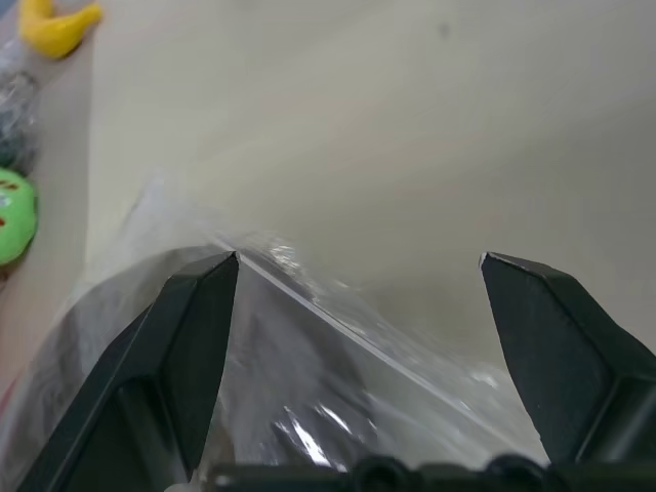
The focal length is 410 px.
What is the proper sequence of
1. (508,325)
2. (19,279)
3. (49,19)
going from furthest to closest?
1. (49,19)
2. (19,279)
3. (508,325)

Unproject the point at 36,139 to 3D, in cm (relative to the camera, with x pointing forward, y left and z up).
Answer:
(31.6, 23.0, 8.5)

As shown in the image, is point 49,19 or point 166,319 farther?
point 49,19

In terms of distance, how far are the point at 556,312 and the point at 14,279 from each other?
305 mm

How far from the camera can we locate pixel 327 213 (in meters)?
0.17

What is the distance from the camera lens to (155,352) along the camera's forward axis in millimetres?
62

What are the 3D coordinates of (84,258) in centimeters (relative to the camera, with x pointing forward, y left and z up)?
(23.2, 14.0, -0.7)

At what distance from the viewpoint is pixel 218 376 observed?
0.09m

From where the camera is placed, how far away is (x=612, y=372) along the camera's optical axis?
0.06 m

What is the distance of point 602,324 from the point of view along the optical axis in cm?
6.7

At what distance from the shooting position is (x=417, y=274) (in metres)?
0.14

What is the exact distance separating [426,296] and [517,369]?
4.5 centimetres

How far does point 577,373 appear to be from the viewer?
0.218ft

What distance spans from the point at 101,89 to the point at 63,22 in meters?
0.09

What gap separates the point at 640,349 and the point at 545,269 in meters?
0.02

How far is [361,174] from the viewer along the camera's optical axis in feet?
0.57

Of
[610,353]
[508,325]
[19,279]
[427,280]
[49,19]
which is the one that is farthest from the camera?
[49,19]

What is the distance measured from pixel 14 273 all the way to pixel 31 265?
0.02 metres

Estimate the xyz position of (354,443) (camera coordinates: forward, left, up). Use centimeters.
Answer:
(11.5, -0.8, -5.6)

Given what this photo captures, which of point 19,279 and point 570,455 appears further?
point 19,279

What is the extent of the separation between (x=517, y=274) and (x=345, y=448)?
7.0cm

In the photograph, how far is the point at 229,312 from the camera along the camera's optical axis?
3.82 inches
